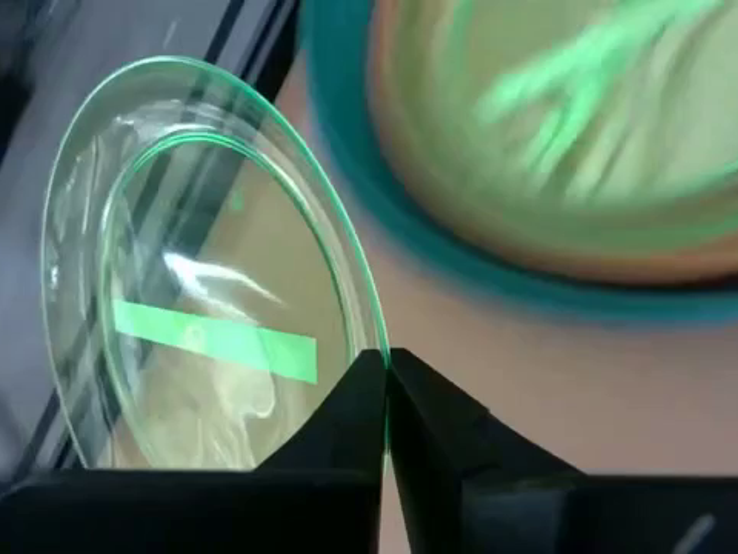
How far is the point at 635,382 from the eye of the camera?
165 millimetres

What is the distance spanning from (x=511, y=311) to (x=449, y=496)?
131 millimetres

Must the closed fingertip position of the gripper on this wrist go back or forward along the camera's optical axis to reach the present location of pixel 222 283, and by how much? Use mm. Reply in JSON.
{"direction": "forward", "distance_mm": 30}

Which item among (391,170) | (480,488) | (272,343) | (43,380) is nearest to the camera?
(480,488)

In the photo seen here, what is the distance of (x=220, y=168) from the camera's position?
13.5 cm

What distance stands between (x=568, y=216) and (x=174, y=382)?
13.1 cm

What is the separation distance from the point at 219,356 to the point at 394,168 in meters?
0.09

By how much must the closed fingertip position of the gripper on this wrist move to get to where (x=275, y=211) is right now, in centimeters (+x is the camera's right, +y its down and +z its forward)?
(-2.7, -3.8, 2.2)

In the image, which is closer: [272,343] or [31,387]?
[272,343]

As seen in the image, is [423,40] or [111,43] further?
[111,43]

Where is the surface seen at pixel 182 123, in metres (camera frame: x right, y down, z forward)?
(-0.053, -0.043, 0.137)

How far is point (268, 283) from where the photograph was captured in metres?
0.14

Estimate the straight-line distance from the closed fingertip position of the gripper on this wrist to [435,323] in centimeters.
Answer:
9.2

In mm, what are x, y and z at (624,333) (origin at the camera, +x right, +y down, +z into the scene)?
(84, 19, 169)

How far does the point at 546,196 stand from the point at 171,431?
0.461 ft

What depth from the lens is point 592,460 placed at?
166 millimetres

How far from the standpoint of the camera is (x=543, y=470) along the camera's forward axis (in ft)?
0.20

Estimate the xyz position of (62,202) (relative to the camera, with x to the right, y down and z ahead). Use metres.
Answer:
(-0.100, -0.024, 0.155)

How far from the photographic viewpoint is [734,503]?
0.04 metres

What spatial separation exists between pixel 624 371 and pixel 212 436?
134mm

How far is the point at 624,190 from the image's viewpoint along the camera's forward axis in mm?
158

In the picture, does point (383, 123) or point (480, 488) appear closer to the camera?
point (480, 488)

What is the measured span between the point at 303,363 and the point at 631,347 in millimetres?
108

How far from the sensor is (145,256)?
14.5 centimetres

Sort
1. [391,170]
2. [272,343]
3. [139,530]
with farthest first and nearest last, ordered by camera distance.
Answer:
[391,170] → [272,343] → [139,530]

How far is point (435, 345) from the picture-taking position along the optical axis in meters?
0.20

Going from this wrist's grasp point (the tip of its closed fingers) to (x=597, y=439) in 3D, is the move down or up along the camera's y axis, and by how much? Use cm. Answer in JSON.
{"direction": "down", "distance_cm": 3.3}
